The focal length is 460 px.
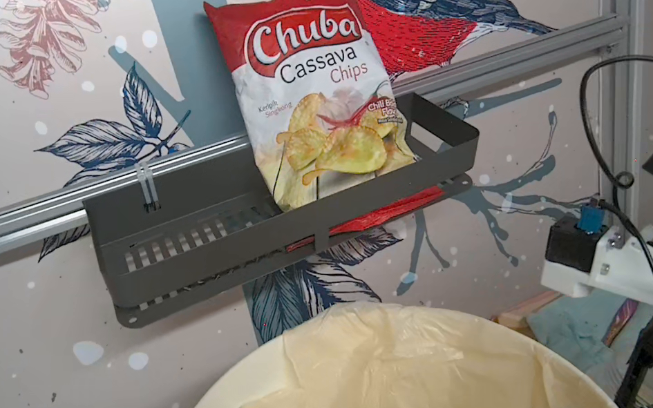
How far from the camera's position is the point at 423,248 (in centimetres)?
73.4

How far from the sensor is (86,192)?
439 mm

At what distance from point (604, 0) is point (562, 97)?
0.142 metres

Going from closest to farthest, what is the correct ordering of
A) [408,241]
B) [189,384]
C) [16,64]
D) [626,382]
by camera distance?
[626,382]
[16,64]
[189,384]
[408,241]

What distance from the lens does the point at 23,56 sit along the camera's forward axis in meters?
0.437

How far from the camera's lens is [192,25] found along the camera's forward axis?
1.684 ft

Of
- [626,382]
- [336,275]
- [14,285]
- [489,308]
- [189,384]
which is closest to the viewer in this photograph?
[626,382]

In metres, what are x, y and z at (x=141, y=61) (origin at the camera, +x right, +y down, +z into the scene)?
(-0.205, -0.147, 0.494)

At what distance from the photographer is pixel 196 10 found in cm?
51.3

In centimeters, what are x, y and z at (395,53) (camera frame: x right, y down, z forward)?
(8.6, -18.7, 64.1)

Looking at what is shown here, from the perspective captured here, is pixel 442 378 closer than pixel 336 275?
Yes

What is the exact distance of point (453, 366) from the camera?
1.213ft

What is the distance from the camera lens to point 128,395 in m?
0.553

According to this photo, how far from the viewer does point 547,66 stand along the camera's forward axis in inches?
29.86

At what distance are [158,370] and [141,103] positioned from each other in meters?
0.311

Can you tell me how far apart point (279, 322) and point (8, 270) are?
0.340m

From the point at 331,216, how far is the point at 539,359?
20.1 cm

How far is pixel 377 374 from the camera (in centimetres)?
38.2

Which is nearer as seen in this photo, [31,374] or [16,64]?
[16,64]

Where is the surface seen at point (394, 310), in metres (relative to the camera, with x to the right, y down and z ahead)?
(0.051, 0.080, 0.380)

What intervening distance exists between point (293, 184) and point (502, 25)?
1.406 ft

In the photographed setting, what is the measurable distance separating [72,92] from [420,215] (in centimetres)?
49.3

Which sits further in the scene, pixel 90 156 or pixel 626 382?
pixel 90 156
